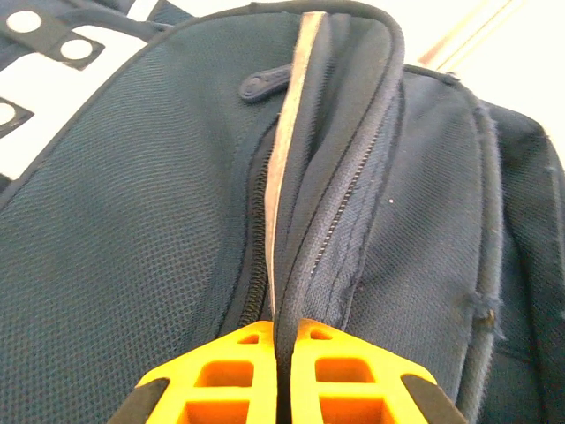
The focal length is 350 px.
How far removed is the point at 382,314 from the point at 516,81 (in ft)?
2.538

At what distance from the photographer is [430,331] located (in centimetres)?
11.2

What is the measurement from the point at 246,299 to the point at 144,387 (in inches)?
1.92

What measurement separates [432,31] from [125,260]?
824mm

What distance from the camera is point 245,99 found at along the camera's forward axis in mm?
144

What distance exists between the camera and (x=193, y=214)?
123mm

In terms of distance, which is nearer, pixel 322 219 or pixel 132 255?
pixel 322 219

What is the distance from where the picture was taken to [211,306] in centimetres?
10.9

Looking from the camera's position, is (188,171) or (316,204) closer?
(316,204)

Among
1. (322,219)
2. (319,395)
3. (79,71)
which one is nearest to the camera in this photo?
(319,395)

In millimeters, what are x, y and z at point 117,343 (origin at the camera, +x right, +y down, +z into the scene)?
(-50, 42, 106)

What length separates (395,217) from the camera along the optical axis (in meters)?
0.132

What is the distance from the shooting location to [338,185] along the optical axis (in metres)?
0.085

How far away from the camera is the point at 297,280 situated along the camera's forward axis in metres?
0.079

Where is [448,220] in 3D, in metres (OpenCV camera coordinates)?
(0.065, 0.004, 0.131)

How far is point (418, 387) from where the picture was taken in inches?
2.33

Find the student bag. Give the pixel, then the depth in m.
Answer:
(133,230), 0.119 m
